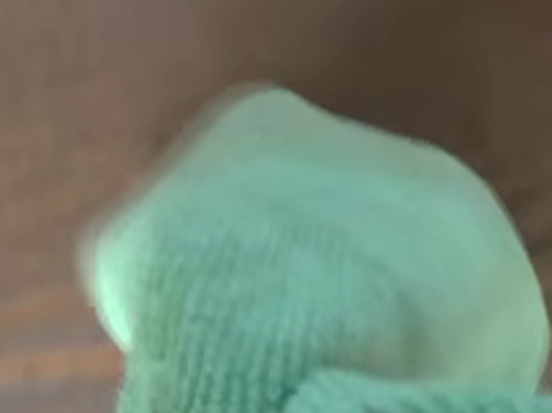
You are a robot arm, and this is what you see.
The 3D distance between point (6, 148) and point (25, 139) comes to 0.4 in.
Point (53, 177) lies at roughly 15.7 in from the camera.
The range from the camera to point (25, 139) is 15.8 in.
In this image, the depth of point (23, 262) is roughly 15.3 in.
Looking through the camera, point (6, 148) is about 15.8 in away.
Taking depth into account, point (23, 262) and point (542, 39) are 10.0 in apart.
